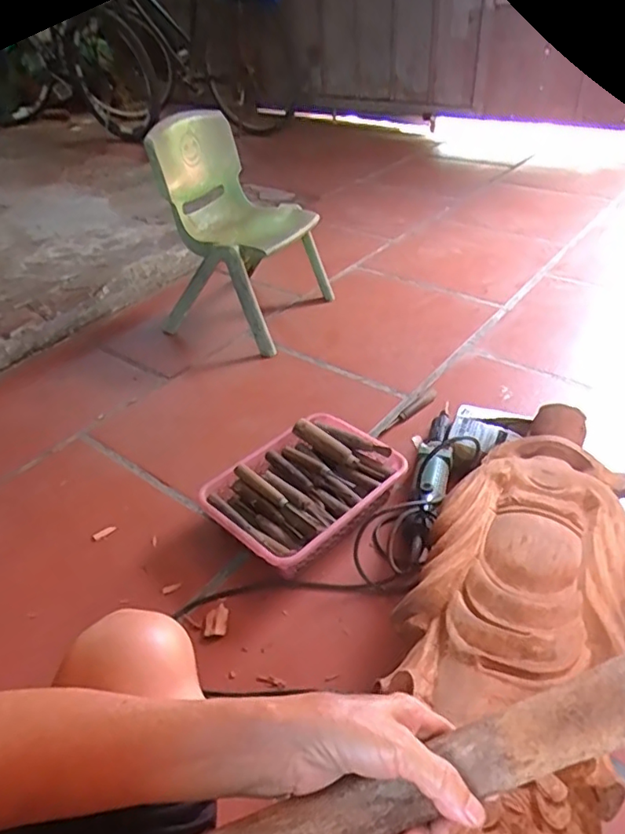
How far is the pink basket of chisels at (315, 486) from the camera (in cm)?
100.5
